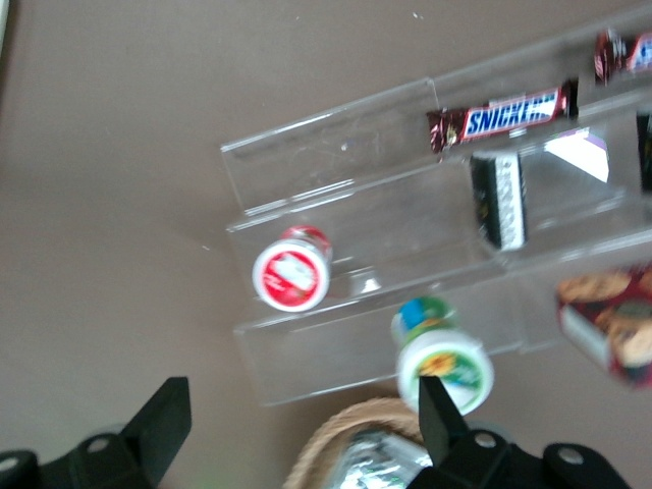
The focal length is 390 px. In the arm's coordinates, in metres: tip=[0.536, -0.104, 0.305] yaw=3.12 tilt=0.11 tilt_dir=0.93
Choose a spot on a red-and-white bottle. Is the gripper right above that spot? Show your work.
Red-and-white bottle: pixel (291, 271)
Spot straight below the gripper: (332, 268)
Offset right in the picture ≈ -0.029 m
Offset up in the picture ≈ 0.002 m
Picture right, in the arm's axes = (cos(yaw), sin(yaw)) = (cos(3.12), sin(3.12)) = (-1.000, 0.022)
Picture up, in the arm's axes = (-sin(yaw), cos(yaw)) = (-0.022, -1.000)
Move = offset right * picture right + offset up * picture up = -0.029 * (-1.000, 0.022) + 0.002 * (-0.022, -1.000) = (0.029, -0.003) m
New position = tip + move = (0.536, -0.104) + (0.029, -0.003) = (0.565, -0.107) m
Distance to move = sqrt(0.029^2 + (-0.003)^2) = 0.029 m
Lined up (within 0.02 m)? 0.029 >= 0.02, so no
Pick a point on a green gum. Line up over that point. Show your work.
Green gum: pixel (442, 367)
Spot straight below the gripper: (332, 268)
Offset right in the picture ≈ 0.073 m
Offset up in the picture ≈ -0.041 m
Picture right, in the arm's axes = (cos(yaw), sin(yaw)) = (cos(3.12), sin(3.12)) = (-1.000, 0.022)
Picture up, in the arm's axes = (-sin(yaw), cos(yaw)) = (-0.022, -1.000)
Move = offset right * picture right + offset up * picture up = 0.073 * (-1.000, 0.022) + (-0.041) * (-0.022, -1.000) = (-0.072, 0.043) m
New position = tip + move = (0.536, -0.104) + (-0.072, 0.043) = (0.464, -0.061) m
Distance to move = sqrt((-0.072)^2 + 0.043^2) = 0.084 m
Lined up to begin with (within 0.02 m)? 0.084 >= 0.02, so no
